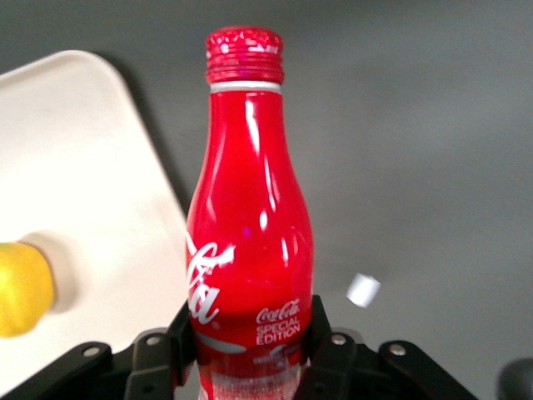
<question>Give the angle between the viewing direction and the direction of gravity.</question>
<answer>15 degrees</answer>
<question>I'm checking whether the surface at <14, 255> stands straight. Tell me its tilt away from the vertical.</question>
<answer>10 degrees</answer>
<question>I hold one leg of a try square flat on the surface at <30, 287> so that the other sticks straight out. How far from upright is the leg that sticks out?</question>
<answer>82 degrees</answer>
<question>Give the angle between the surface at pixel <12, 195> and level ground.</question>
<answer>0 degrees</answer>
